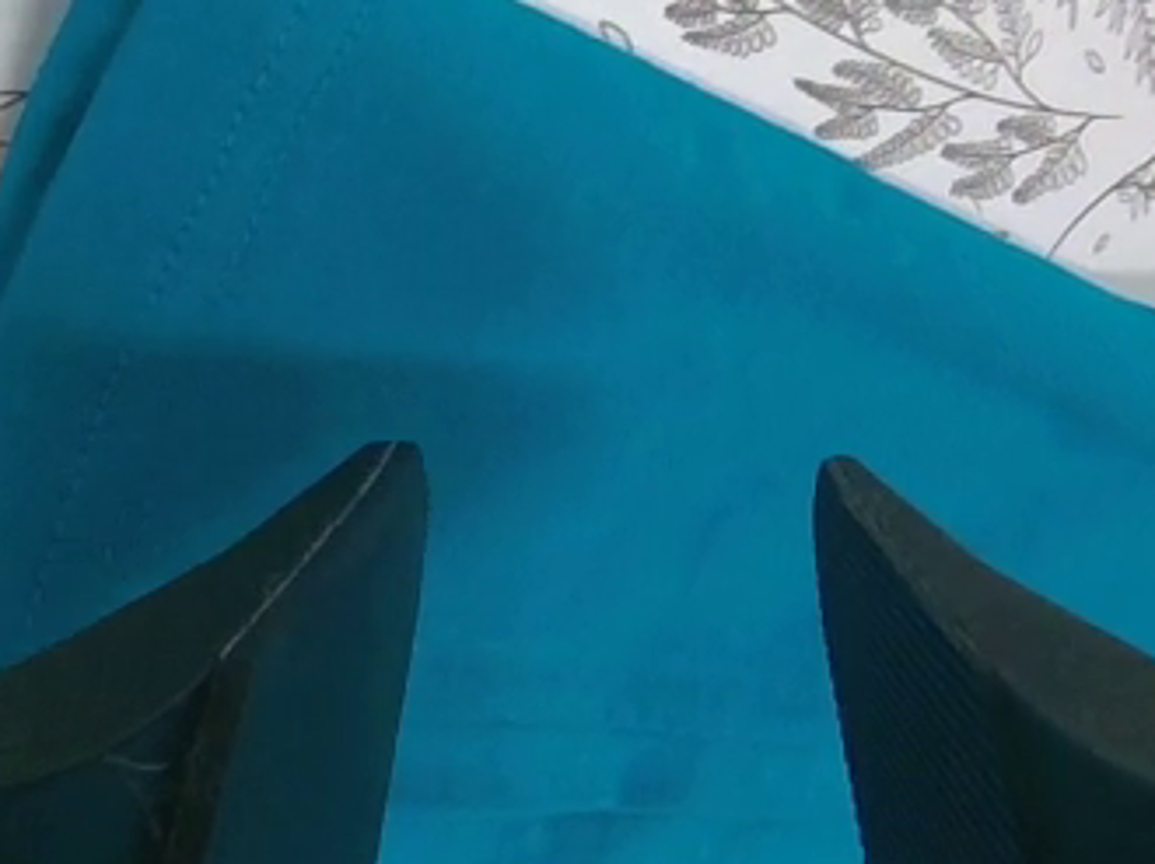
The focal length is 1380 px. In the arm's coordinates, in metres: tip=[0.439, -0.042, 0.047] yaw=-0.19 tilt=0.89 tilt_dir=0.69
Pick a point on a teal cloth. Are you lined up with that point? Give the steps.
Teal cloth: at (334, 197)
Where the gripper would land if lowered vertically: (473, 417)
Error right in the picture ≈ -0.019 m
Error up in the picture ≈ 0.029 m
Picture right, in the arm's axes = (cos(yaw), sin(yaw)) = (cos(-0.19), sin(-0.19)) = (0.982, -0.189)
Picture up, in the arm's axes = (-sin(yaw), cos(yaw)) = (0.189, 0.982)
Move = error right * picture right + error up * picture up = -0.019 * (0.982, -0.189) + 0.029 * (0.189, 0.982) = (-0.013, 0.032) m
Target = tip + move = (0.439, -0.042) + (-0.013, 0.032) = (0.426, -0.010) m
Length of the move = sqrt((-0.013)^2 + 0.032^2) = 0.035 m
Lined up (within 0.02 m)? 0.035 >= 0.02, so no
